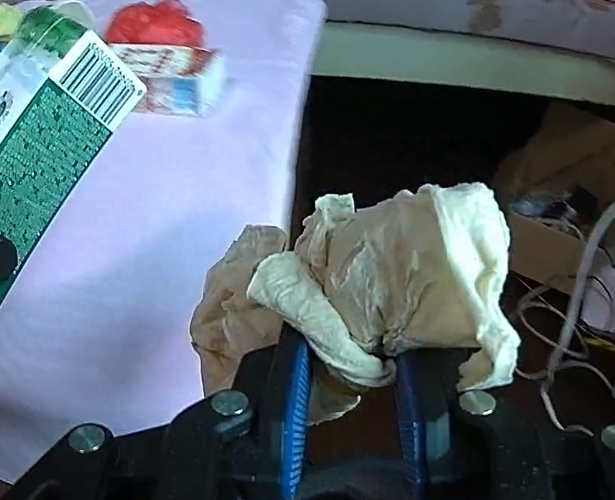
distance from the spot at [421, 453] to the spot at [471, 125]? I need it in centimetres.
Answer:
106.3
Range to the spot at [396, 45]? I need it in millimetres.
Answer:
681
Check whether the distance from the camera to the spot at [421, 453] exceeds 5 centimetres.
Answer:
Yes.
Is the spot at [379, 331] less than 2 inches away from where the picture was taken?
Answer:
No.
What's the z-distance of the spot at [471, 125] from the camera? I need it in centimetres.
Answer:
102.3
